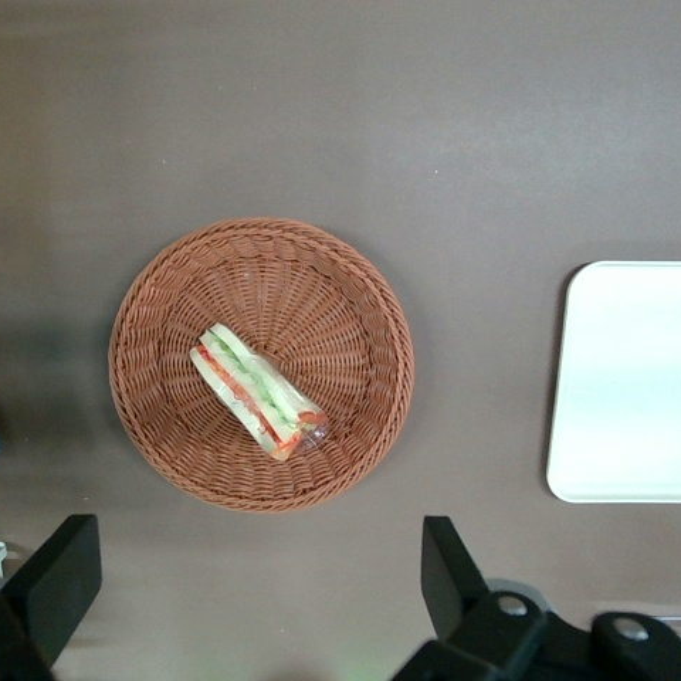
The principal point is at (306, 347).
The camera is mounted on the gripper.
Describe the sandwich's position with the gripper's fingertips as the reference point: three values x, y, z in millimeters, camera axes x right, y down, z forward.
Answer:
(-29, -13, 329)
